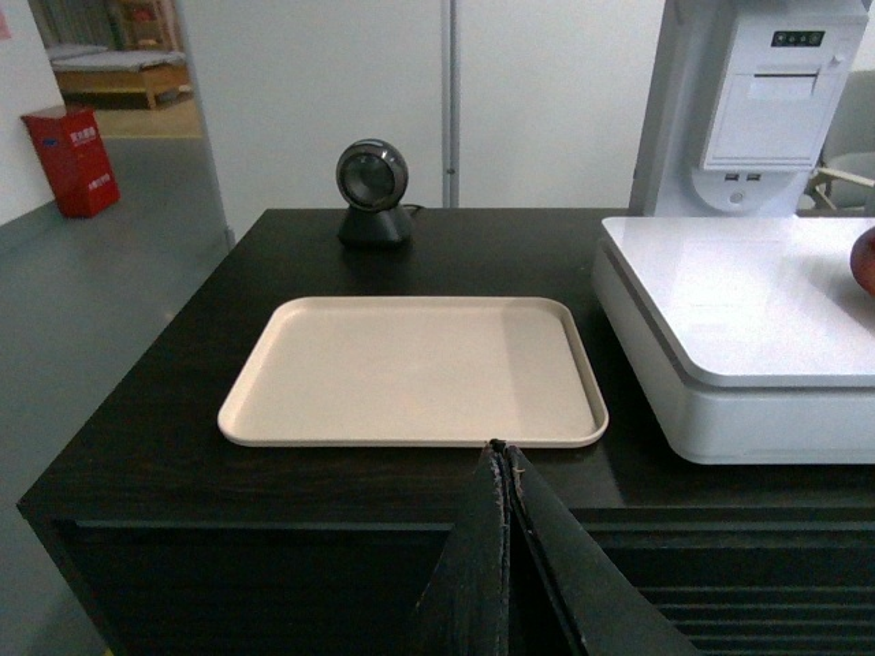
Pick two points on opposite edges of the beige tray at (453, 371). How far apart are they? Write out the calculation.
Actual span ≈ 30.0 cm
Edges: (241, 371), (591, 371)
Apparent span = 591 − 241 = 350 px
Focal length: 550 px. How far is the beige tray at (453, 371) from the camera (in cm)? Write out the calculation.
Depth = focal length × actual span ÷ apparent span = 550 × 30.0 ÷ 350 = 47.1 cm
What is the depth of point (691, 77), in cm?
57.2
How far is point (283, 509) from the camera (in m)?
0.367
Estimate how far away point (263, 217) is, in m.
0.817
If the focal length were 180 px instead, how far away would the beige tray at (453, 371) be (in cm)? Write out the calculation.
Depth = focal length × actual span ÷ apparent span = 180 × 30.0 ÷ 350 = 15.4 cm
